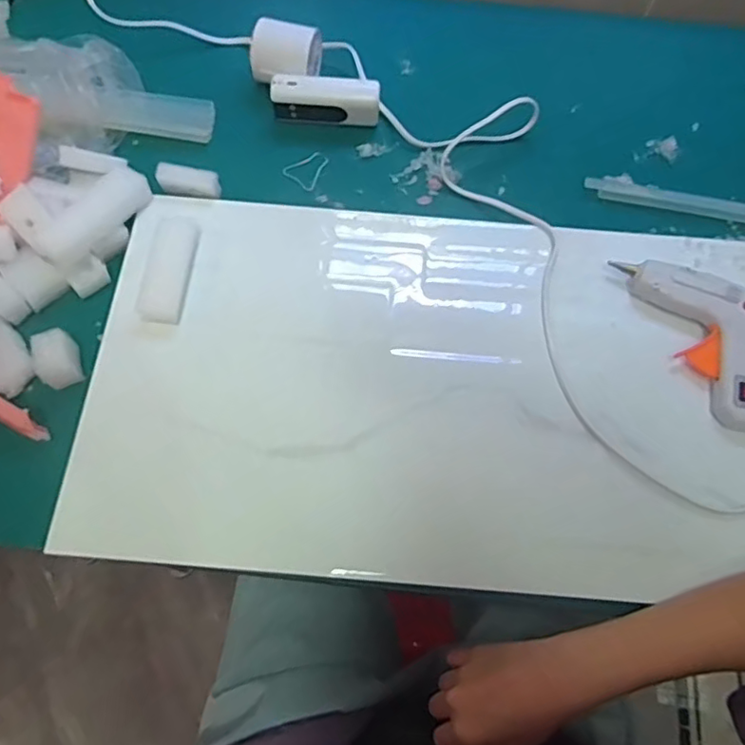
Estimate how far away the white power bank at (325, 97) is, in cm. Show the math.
Edge pixels: (269, 96), (379, 104)
True size: about 10.0 cm
Apparent size = sqrt((379 - 269)^2 + (104 - 96)^2) = 110 px
Focal length: about 600 px
Depth = focal length * true size / apparent size = 600 * 10.0 / 110 = 54.5 cm
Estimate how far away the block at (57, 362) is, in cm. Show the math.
Edge pixels: (50, 329), (62, 389)
True size: about 4.6 cm
Apparent size = sqrt((62 - 50)^2 + (389 - 329)^2) = 61 px
Depth = focal length * true size / apparent size = 600 * 4.6 / 61 = 45.2 cm
